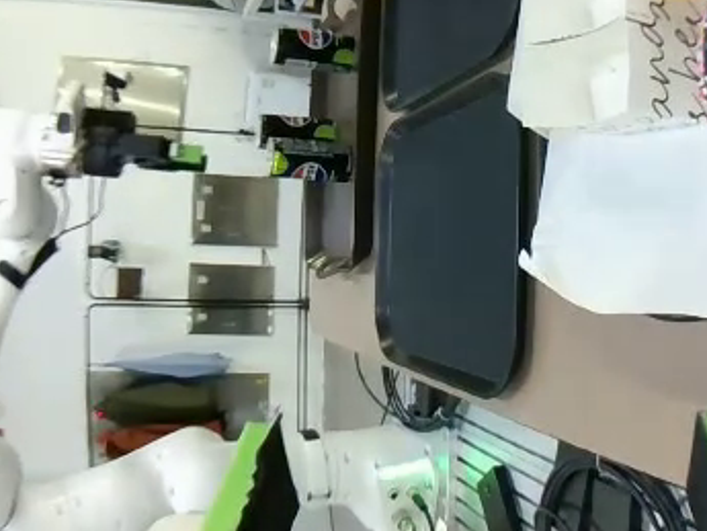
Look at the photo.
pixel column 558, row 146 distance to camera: 45.7 cm
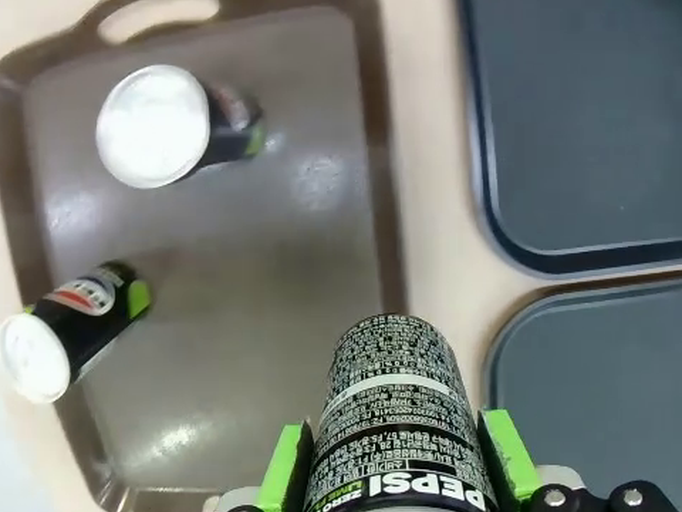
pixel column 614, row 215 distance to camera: 32.3 cm
